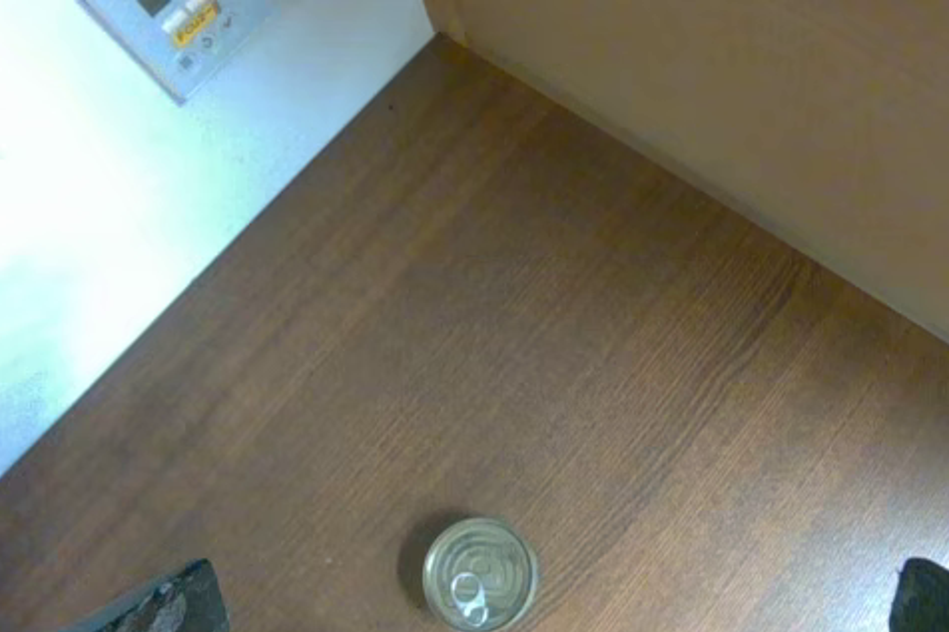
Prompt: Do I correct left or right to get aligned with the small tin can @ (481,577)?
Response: left

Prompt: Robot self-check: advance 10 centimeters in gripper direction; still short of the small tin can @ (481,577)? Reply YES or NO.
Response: YES

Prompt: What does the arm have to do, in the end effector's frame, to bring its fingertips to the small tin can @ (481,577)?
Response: 5.6 centimeters left, 24.4 centimeters down, 26.2 centimeters forward

